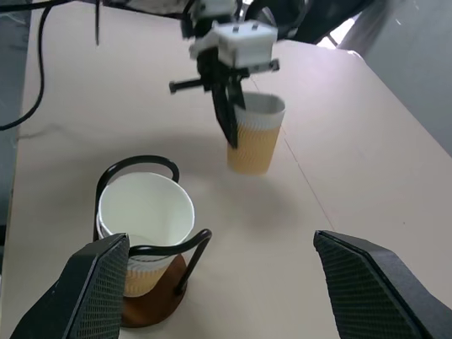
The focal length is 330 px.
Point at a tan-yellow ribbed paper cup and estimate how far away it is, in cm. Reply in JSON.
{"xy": [260, 118], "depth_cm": 35.2}
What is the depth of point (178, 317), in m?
0.318
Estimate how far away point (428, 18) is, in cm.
101.0
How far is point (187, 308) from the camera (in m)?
0.326
